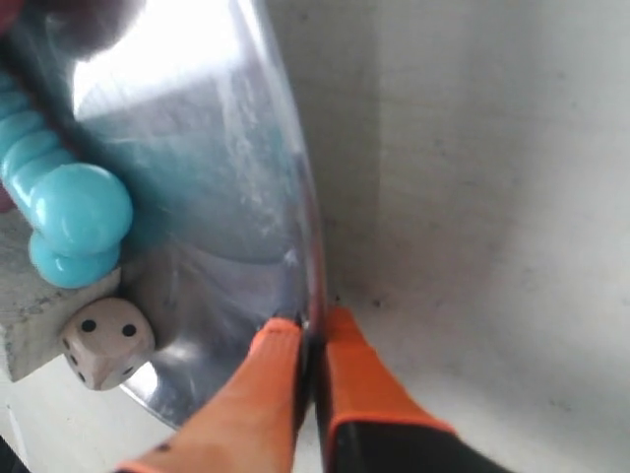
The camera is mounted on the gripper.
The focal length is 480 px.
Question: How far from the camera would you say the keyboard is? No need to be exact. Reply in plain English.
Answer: I can't find the keyboard in this picture.

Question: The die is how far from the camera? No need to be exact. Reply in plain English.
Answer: 7 inches, roughly.

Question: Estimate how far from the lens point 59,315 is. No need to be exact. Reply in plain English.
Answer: Around 7 inches.

